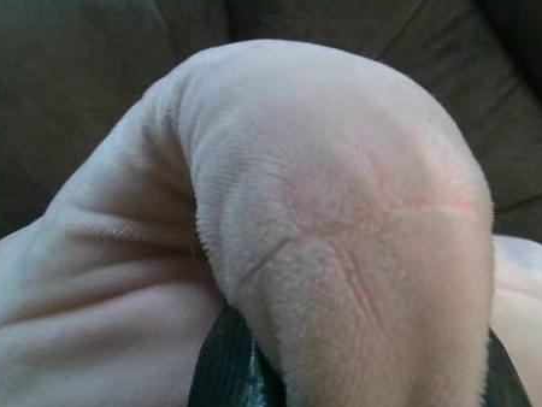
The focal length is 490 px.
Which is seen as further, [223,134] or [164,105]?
[164,105]

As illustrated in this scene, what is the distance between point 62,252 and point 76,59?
24.7cm

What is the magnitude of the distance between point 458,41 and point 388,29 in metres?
0.08

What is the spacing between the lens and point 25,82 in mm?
283

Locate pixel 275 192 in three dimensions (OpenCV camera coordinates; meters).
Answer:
(0.001, -0.002, 0.061)

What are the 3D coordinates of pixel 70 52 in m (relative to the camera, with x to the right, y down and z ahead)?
(-0.128, -0.098, 0.316)

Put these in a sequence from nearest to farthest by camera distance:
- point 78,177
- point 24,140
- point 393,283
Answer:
point 393,283 < point 78,177 < point 24,140

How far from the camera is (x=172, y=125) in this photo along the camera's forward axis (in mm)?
92

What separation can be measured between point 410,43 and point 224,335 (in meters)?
0.51

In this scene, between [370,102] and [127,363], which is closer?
[370,102]

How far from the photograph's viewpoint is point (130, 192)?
10.5 centimetres

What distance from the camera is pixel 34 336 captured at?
0.346ft

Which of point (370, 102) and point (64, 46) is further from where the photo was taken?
point (64, 46)

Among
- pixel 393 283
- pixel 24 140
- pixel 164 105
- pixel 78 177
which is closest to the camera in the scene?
pixel 393 283

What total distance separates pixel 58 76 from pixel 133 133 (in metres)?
0.23

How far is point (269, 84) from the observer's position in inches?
2.85

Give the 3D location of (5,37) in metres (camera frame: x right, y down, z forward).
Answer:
(-0.148, -0.093, 0.277)

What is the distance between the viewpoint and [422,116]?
0.07 m

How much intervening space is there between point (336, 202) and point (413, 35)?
20.04 inches

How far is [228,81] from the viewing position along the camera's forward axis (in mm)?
80

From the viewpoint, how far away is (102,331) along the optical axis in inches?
4.03

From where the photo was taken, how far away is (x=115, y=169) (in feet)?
0.35
